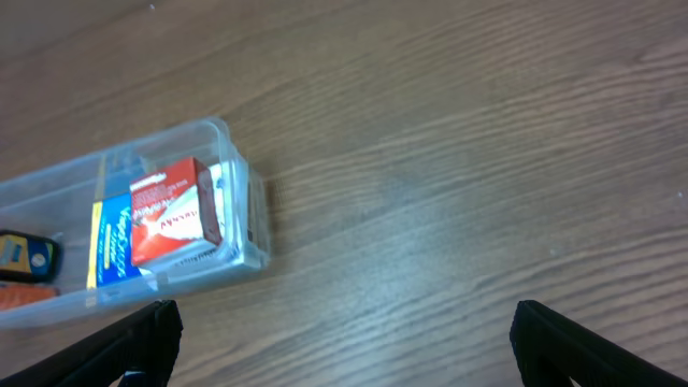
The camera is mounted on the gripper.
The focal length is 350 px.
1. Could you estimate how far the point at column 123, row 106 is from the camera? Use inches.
19.1
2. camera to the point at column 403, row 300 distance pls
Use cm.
31.3
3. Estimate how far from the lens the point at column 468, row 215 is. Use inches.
12.9
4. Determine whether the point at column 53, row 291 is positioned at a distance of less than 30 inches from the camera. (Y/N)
Y
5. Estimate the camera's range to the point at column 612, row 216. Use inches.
11.8
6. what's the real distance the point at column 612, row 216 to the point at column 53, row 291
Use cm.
57.9
